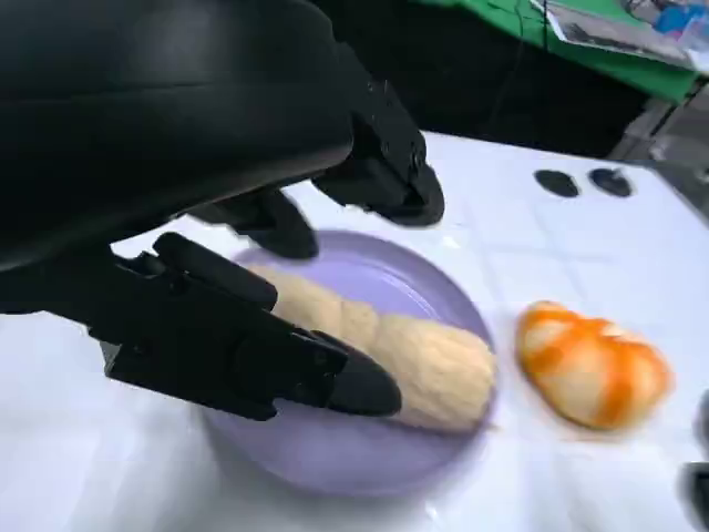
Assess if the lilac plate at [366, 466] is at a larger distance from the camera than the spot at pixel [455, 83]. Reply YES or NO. NO
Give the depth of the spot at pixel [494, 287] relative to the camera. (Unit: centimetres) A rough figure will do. Estimated at 36 centimetres.
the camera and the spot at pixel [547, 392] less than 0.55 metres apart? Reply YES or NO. YES
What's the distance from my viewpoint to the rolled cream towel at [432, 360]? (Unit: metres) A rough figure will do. About 0.23 metres.
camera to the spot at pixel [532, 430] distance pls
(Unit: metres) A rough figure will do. That's 0.27 metres.
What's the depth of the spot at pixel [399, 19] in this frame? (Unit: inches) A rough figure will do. Maybe 26 inches.
